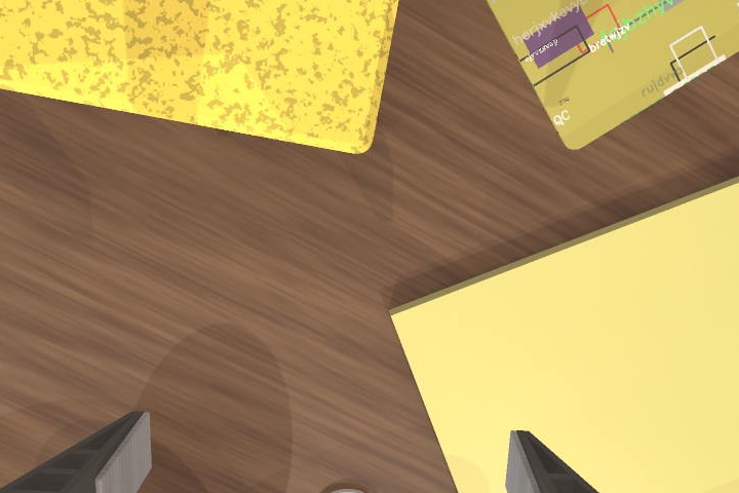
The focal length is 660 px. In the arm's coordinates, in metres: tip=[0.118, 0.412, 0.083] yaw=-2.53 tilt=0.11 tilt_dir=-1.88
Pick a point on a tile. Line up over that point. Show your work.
Tile: at (624, 352)
Spot straight below the gripper: (326, 371)
Gap right in the image ≈ 0.080 m
Gap up in the image ≈ 0.009 m
Image right, in the arm's axes = (cos(yaw), sin(yaw)) = (cos(-2.53), sin(-2.53)) = (-0.819, -0.574)
Image up, in the arm's axes = (-sin(yaw), cos(yaw)) = (0.574, -0.819)
Move = gap right × image right + gap up × image up = 0.080 × (-0.819, -0.574) + 0.009 × (0.574, -0.819) = (-0.060, -0.053) m
Goal = tip + move = (0.118, 0.412) + (-0.060, -0.053) = (0.058, 0.359) m
Length of the move = √((-0.060)² + (-0.053)²) = 0.080 m
Lined up before the move (within 0.02 m)? 0.080 ≥ 0.02, so no
